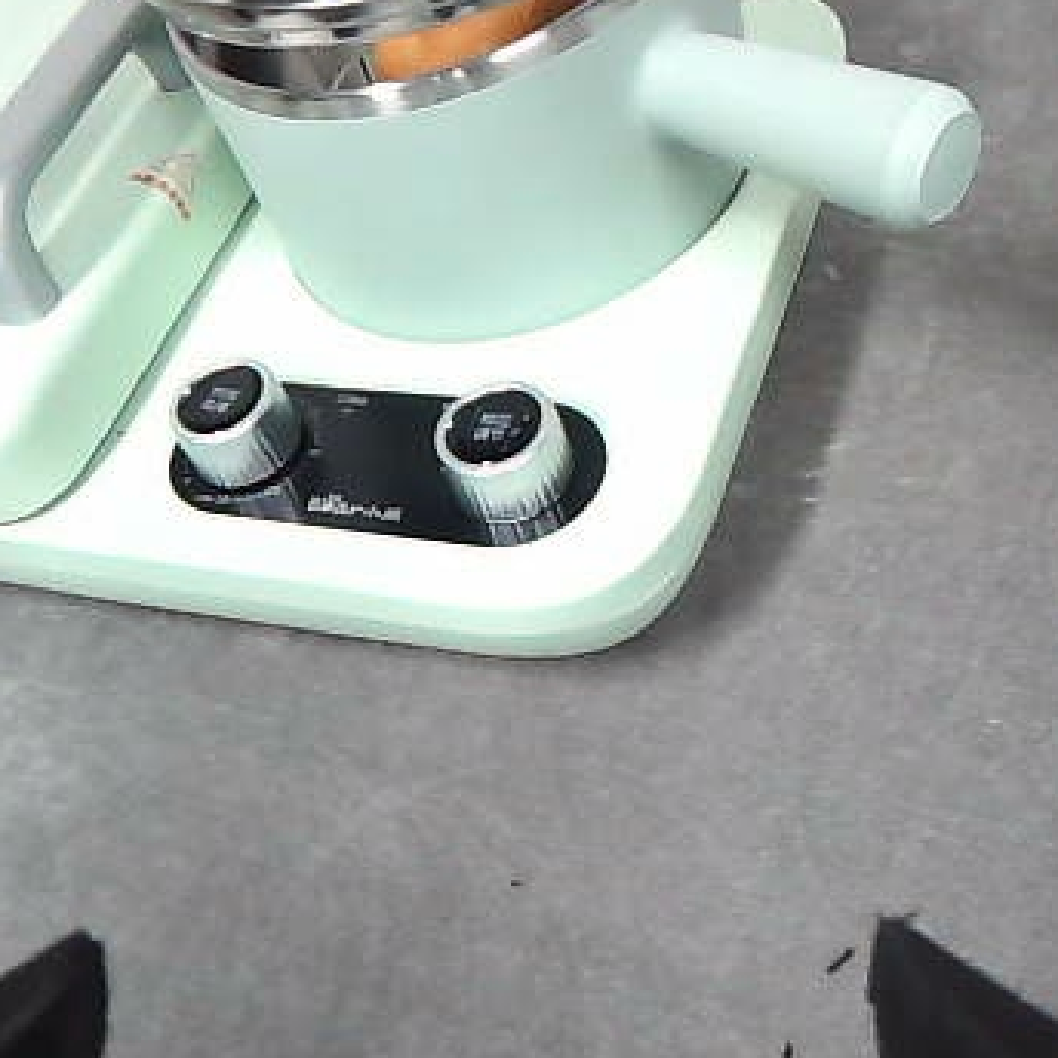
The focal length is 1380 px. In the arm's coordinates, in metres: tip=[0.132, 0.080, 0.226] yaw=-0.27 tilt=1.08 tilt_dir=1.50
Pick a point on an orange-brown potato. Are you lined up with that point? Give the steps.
Orange-brown potato: at (450, 44)
Spot straight below the gripper: below the image
Gap right in the image ≈ -0.028 m
Gap up in the image ≈ 0.262 m
Image right, in the arm's axes = (cos(yaw), sin(yaw)) = (cos(-0.27), sin(-0.27)) = (0.964, -0.267)
Image up, in the arm's axes = (-sin(yaw), cos(yaw)) = (0.267, 0.964)
Move = gap right × image right + gap up × image up = -0.028 × (0.964, -0.267) + 0.262 × (0.267, 0.964) = (0.043, 0.260) m
Goal = tip + move = (0.132, 0.080) + (0.043, 0.260) = (0.175, 0.340) m
Distance to move = √(0.043² + 0.260²) = 0.264 m
Lined up (within 0.02 m)? 0.264 ≥ 0.02, so no
